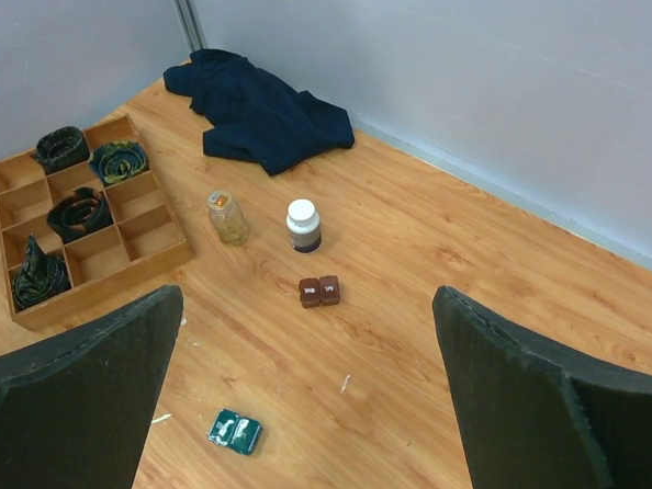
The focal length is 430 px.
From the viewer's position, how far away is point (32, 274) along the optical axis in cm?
60.5

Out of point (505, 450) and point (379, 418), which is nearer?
point (505, 450)

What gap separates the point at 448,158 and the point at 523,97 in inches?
7.19

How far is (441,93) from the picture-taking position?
69.4 centimetres

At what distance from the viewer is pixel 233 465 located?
0.524 meters

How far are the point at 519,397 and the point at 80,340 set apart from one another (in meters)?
0.095

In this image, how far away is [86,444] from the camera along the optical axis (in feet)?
0.301

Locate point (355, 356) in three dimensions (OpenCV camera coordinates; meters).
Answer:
(0.040, 0.155, 0.591)

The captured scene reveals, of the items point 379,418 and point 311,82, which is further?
point 311,82

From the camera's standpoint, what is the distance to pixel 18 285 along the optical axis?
608 millimetres

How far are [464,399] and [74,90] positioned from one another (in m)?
0.957

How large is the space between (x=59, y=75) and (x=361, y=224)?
0.640 metres

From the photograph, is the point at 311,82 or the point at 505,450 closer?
the point at 505,450

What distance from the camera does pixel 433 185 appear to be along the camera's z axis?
0.750 metres

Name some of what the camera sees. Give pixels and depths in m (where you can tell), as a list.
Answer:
- dark blue cloth [262,107]: 0.812 m
- small glass jar [227,217]
- white-capped bottle [303,225]: 0.626 m
- brown case [314,291]: 0.623 m
- wooden compartment tray [98,259]: 0.691 m

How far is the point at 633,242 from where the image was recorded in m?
0.667

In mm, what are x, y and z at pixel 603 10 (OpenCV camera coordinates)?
(318, -269, 483)

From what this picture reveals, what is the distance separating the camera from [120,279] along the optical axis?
0.638 metres
